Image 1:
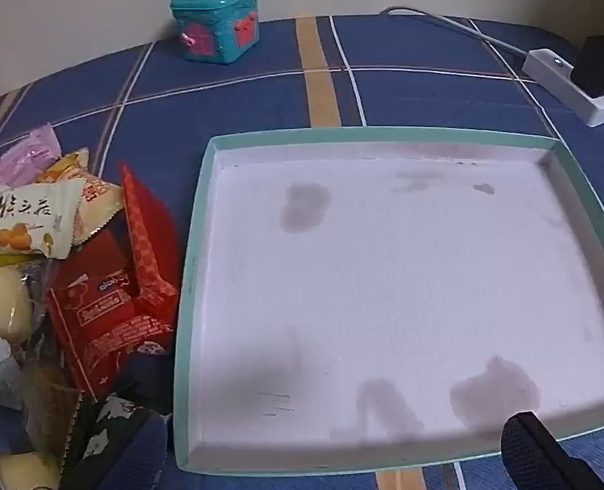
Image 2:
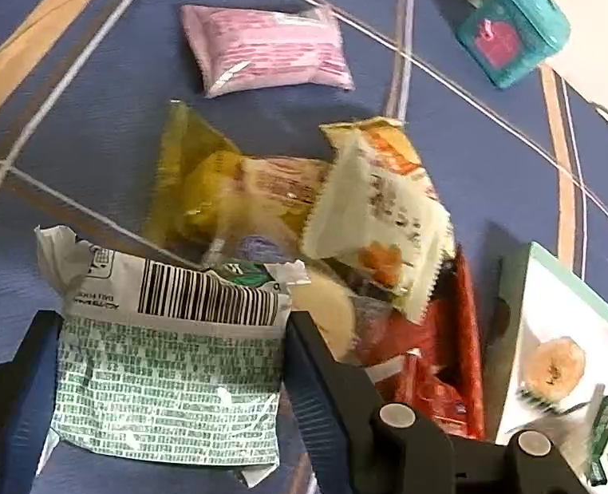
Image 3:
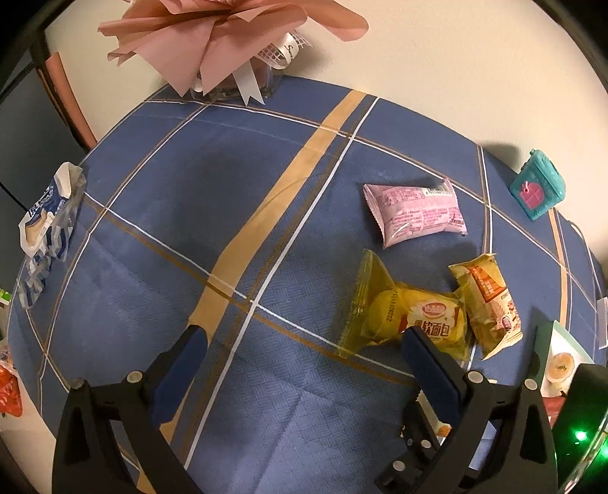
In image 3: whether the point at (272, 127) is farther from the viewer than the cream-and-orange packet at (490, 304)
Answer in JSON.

{"result": true}

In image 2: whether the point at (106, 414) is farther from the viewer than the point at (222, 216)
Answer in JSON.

{"result": false}

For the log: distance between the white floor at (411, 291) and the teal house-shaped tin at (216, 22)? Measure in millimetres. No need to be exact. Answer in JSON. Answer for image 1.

{"result_mm": 339}

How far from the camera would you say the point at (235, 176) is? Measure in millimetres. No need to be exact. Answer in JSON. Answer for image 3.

{"result_mm": 230}

